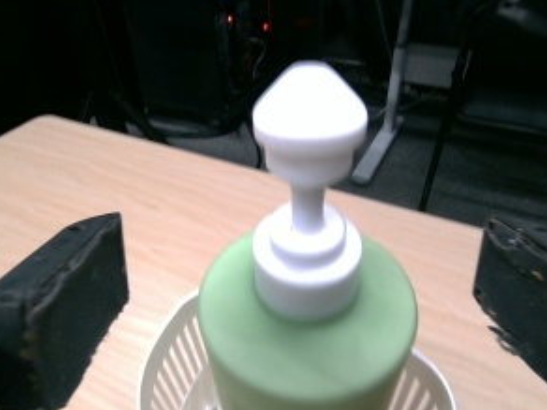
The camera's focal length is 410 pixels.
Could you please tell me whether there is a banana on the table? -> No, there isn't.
Depth to the basket at (165,379), please. Give it in m. Leave out the unit. -> 0.23
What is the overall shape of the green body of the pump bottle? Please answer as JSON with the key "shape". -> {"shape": "cylinder"}
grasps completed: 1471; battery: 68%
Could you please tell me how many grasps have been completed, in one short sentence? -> 1471 grasps have been completed.
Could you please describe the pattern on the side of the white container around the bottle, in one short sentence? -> Its side has a row of narrow slots.
